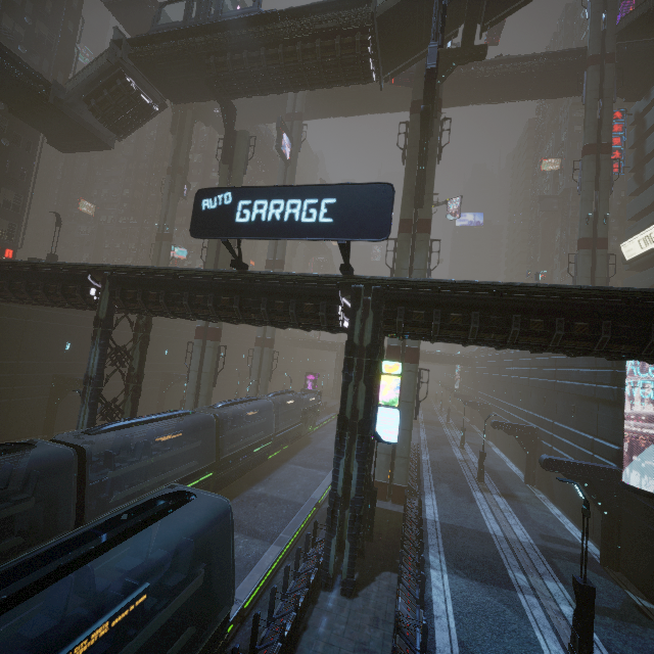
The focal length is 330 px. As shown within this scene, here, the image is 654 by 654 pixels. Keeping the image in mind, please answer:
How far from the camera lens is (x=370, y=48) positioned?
2088 centimetres

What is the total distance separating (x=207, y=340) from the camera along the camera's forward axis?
2641cm

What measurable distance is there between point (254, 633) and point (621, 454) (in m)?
19.0

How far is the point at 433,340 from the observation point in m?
13.0

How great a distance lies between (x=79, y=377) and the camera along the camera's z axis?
2656cm

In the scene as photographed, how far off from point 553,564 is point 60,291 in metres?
28.8

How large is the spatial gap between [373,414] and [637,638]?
12.3 meters

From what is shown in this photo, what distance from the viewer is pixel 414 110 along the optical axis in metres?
23.8

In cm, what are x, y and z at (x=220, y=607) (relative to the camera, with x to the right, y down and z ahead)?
(-285, 749, 873)

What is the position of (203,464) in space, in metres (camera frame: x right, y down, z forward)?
(-7.24, 8.08, 19.22)

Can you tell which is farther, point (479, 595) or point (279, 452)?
point (279, 452)

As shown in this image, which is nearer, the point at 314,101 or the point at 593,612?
the point at 593,612

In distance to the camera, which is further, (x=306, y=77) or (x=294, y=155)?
(x=294, y=155)

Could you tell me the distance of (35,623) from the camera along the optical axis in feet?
19.2

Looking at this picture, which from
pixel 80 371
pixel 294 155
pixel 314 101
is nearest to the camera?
pixel 80 371

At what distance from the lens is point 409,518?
59.5 feet

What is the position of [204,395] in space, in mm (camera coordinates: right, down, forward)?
(-9692, 5474, 25953)

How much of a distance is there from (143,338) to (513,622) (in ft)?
70.9

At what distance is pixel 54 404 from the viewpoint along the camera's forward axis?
26719mm

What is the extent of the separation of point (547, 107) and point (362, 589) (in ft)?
343

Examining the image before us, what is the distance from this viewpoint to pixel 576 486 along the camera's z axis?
11.2m

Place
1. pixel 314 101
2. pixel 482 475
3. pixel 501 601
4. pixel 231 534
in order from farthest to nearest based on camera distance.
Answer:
1. pixel 314 101
2. pixel 482 475
3. pixel 501 601
4. pixel 231 534

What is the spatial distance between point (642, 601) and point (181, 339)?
43.1 meters
